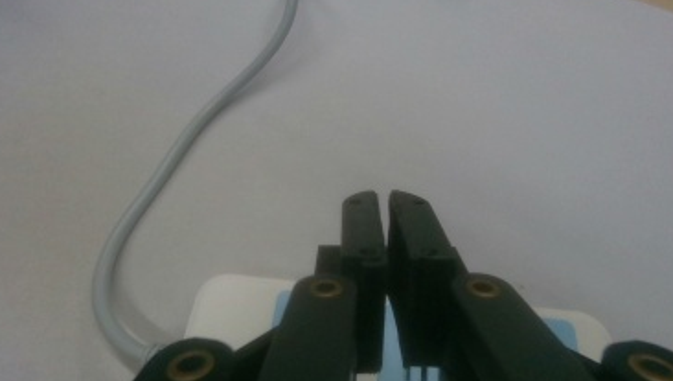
If I'm looking through this camera, how far away is the spot at pixel (523, 98) in mm? Answer in JSON.
Answer: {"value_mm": 258}
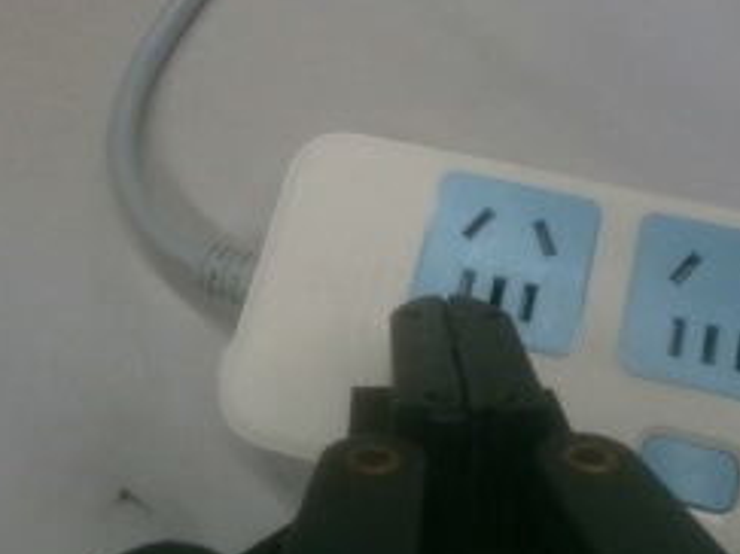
If I'm looking through this camera, how far away is the spot at pixel (172, 354) in mm? Answer in JSON.
Answer: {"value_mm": 165}
